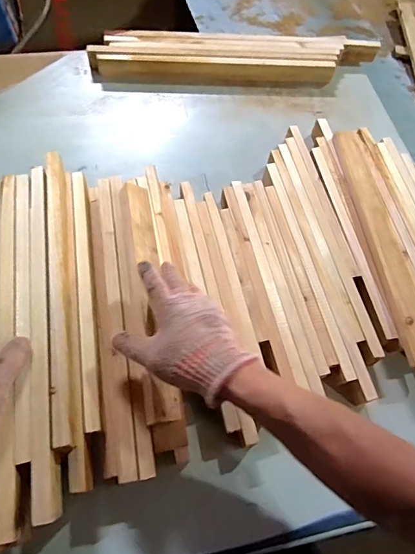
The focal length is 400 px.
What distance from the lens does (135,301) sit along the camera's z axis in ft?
1.65

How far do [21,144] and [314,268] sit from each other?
552 millimetres

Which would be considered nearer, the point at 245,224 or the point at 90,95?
the point at 245,224

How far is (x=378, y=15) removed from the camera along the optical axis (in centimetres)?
129.5

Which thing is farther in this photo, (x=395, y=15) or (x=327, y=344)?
(x=395, y=15)

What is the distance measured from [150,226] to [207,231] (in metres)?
0.09

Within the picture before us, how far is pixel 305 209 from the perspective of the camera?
24.73 inches

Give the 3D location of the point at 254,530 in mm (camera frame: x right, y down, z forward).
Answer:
(56, 300, 475)

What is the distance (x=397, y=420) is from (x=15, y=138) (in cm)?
76.0

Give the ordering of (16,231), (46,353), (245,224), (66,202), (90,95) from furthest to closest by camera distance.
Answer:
(90,95)
(245,224)
(66,202)
(16,231)
(46,353)

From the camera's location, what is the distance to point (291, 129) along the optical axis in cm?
70.0

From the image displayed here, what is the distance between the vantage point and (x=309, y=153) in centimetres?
68.2

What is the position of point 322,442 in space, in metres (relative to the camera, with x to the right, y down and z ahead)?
(0.107, 0.153, 0.371)

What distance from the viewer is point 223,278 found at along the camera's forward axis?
568 millimetres

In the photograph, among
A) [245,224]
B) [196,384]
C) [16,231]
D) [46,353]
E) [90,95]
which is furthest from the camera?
[90,95]

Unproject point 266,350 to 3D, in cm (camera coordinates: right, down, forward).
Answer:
(7.8, 9.7, 52.7)

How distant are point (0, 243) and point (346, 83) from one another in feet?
2.34

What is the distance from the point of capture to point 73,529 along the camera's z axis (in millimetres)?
462

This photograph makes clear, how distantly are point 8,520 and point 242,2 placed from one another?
5.072 ft

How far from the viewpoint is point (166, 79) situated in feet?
2.60

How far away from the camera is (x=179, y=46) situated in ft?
2.54

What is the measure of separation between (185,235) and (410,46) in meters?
1.13

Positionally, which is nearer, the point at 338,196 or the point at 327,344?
the point at 327,344
